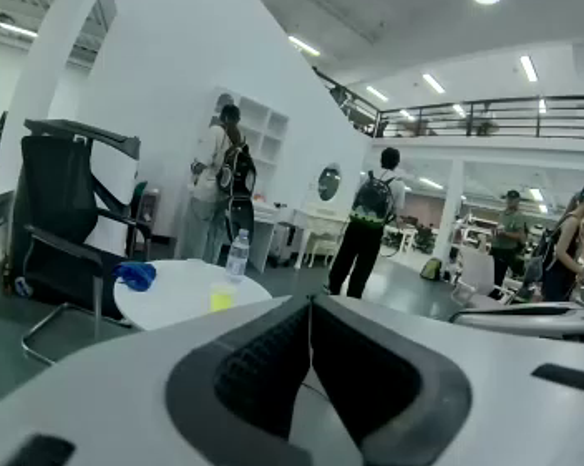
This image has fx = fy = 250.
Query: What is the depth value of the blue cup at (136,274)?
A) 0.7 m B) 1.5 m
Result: A) 0.7 m
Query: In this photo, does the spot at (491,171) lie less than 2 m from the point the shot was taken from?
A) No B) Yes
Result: A) No
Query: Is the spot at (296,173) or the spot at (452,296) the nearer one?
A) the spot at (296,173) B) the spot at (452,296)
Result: B) the spot at (452,296)
